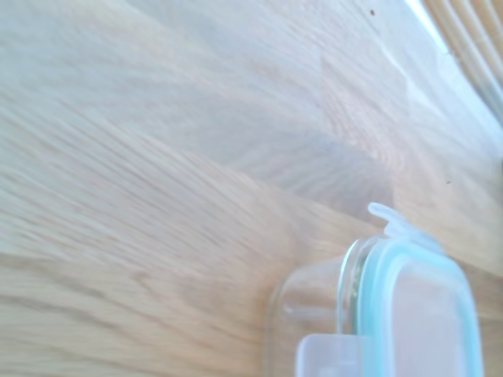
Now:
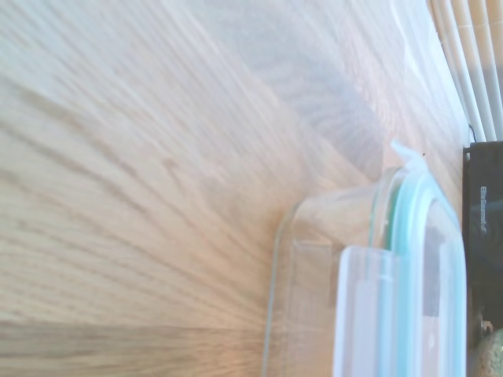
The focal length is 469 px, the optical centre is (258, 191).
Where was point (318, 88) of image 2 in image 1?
[303, 156]
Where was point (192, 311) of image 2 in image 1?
out of view
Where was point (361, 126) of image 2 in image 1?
[360, 177]
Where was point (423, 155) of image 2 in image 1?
[447, 183]
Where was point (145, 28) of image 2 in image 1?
[102, 164]
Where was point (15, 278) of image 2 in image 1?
out of view
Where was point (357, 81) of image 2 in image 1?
[351, 135]
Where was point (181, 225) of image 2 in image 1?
[157, 329]
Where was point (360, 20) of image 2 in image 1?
[346, 76]
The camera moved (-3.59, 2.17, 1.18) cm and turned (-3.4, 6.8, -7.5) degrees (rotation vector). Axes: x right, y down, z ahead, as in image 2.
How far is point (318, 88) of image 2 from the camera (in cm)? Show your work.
Same point in image 1: (303, 156)
Lens distortion: small
Without the rotation = (303, 156) rotated by (3.4, -6.8, 7.5) degrees = (253, 131)
Shift in x = 253 − 318 = -65 px
Pixels from centre = 253 − 258 = -5 px
Depth = (focal length × move right − pixels from centre × move ahead) ÷ shift = (469 × (-3.59) − (-5) × 1.18) ÷ (-65) = (-1683.71 − (-5.9)) ÷ (-65) = -1677.81 ÷ (-65) = 25.8 cm
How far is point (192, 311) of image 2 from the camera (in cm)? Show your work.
Same point in image 1: out of view, so can't triangulate
Depth by eye ≈ 15.5 cm
